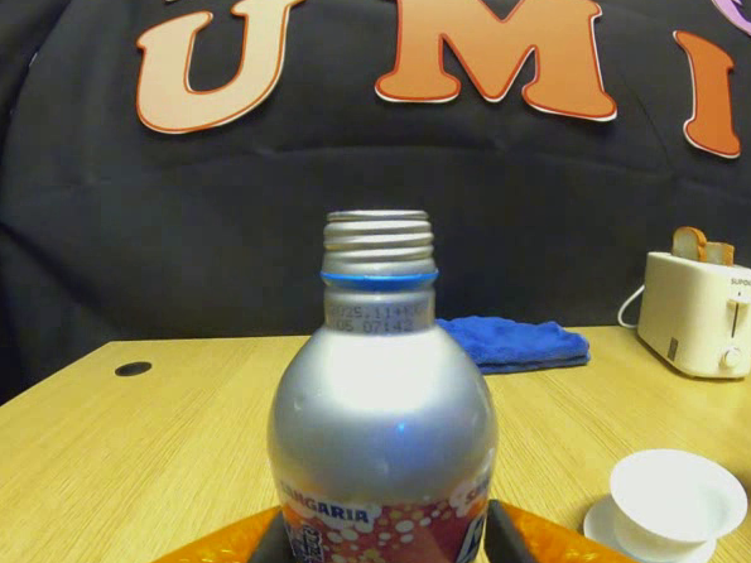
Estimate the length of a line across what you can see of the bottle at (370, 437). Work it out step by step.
True span ≈ 6.1 cm
Edge pixels: (268, 437), (496, 437)
Span in pixels = 496 − 268 = 228 px
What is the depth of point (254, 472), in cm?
32.1
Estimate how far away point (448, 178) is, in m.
0.563
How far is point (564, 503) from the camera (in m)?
0.268
